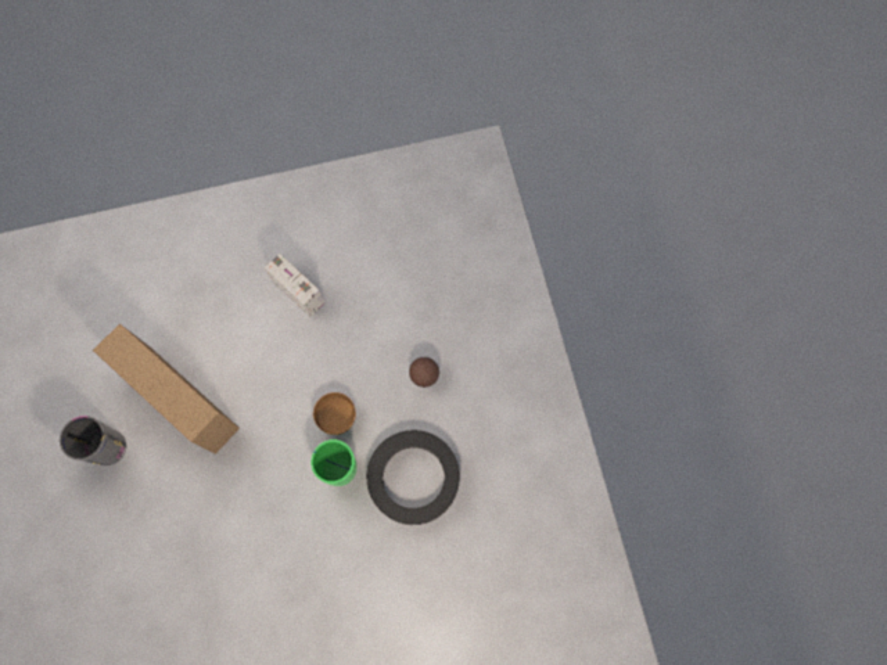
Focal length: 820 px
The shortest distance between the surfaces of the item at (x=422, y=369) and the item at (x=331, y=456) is 0.116 m.
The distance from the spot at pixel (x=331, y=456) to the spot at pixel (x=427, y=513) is 0.141 m.
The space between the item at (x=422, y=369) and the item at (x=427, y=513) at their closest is 0.055 m.
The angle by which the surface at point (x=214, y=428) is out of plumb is 1°.
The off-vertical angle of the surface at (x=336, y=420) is 90°.
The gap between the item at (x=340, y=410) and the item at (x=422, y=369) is 0.078 m.
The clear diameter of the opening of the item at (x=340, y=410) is 0.052 m.
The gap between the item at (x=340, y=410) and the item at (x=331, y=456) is 0.016 m.
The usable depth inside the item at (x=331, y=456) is 0.066 m.
